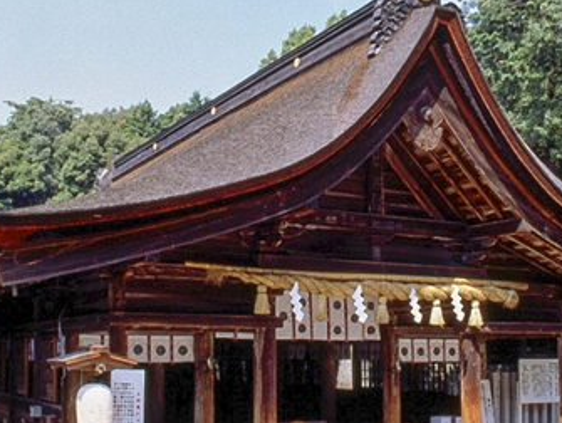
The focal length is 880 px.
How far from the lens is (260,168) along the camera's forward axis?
36.7 ft

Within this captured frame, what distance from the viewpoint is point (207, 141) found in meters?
16.9

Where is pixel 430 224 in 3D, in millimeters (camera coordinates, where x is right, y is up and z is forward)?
(2184, -184, 12727)

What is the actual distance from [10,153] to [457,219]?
45.5 metres

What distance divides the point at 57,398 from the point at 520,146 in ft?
25.3

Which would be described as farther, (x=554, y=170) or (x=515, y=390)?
(x=554, y=170)

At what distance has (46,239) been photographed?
30.6ft

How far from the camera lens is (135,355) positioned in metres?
11.9

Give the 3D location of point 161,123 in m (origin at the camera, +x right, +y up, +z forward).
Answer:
(-7.15, 5.29, 53.33)

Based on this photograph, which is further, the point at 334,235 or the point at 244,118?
the point at 244,118

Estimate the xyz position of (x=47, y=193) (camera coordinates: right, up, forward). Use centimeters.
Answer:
(-1393, 104, 5317)

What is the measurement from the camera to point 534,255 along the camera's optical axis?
1362 cm

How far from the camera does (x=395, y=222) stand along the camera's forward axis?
40.7 feet

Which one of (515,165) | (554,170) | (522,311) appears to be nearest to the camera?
(515,165)

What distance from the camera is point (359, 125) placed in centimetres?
1091

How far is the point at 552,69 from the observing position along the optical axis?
24.4 metres

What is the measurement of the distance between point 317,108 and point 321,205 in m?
1.59

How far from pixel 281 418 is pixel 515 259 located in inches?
247

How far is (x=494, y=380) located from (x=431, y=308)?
2.85 metres

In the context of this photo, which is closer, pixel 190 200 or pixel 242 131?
pixel 190 200

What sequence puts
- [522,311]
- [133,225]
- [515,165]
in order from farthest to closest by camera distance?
[522,311] > [515,165] > [133,225]

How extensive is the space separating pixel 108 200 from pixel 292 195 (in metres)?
2.23

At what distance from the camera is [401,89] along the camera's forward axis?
1130 centimetres
